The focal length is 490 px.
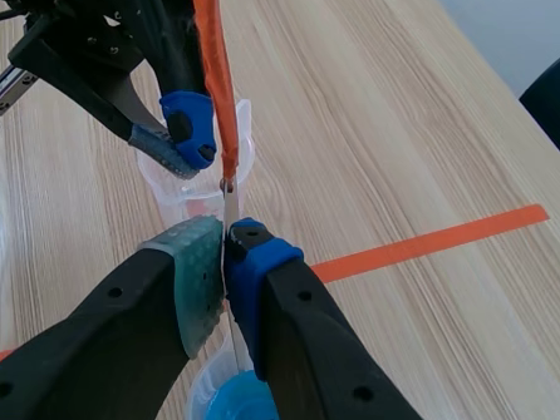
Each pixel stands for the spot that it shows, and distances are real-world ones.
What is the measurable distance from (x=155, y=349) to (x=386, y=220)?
1.317 feet

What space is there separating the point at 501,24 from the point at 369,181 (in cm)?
63.2

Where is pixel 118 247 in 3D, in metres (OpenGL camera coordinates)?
(-0.149, -0.035, -0.449)

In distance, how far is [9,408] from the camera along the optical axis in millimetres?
60

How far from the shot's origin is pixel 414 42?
0.624 meters

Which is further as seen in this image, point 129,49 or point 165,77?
point 129,49

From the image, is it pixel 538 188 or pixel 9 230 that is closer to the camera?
pixel 9 230

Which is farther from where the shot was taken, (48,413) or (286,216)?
(286,216)

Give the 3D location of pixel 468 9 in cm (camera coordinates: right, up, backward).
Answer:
(36.5, 38.8, -96.0)

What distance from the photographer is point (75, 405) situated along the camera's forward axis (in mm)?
70

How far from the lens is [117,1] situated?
20.1cm

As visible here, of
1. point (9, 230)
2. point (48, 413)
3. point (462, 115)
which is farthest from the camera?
point (462, 115)

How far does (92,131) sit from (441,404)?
0.430 m

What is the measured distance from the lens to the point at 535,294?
1.435 feet

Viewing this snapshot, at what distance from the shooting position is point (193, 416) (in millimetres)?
309

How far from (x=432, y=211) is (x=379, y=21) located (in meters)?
0.294

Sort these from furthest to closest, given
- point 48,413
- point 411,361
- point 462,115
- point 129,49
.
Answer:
point 462,115, point 411,361, point 129,49, point 48,413

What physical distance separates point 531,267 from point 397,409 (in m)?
0.445

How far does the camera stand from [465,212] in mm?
483

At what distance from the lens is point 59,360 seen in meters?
0.069

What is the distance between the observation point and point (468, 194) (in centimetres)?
49.5

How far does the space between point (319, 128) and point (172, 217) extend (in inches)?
7.61

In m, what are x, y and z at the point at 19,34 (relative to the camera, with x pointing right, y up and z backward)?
(-0.321, 0.216, -0.601)
